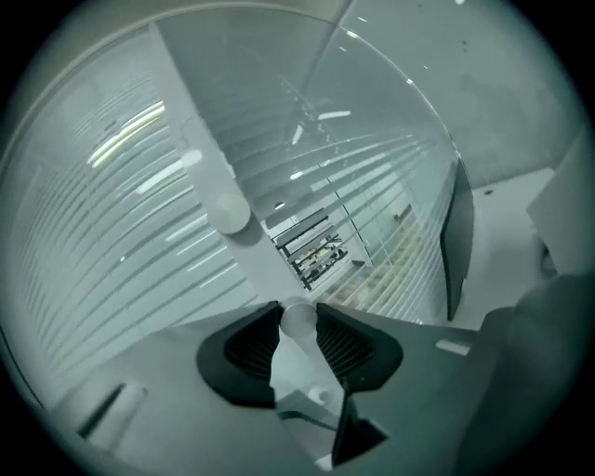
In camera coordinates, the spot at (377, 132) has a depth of 8.6 inches.
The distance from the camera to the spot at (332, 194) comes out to 6.5 inches.
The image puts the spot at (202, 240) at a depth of 4.5 inches.
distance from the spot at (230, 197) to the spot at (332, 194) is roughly 4.7 inches
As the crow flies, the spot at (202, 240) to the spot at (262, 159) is 4.1 inches.
